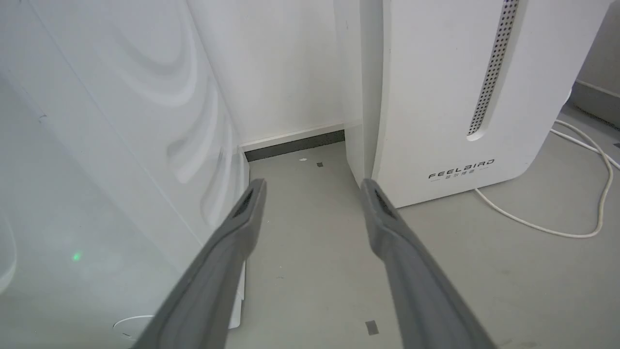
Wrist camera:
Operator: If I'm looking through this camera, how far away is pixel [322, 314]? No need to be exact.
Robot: ~16 inches
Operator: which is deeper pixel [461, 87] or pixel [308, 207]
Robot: pixel [308, 207]
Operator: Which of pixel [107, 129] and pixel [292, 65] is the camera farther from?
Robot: pixel [292, 65]
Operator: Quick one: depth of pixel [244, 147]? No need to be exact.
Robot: ~30 inches
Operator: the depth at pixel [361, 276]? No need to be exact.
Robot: ~18 inches
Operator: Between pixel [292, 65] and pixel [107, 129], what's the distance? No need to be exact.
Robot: ~21 inches
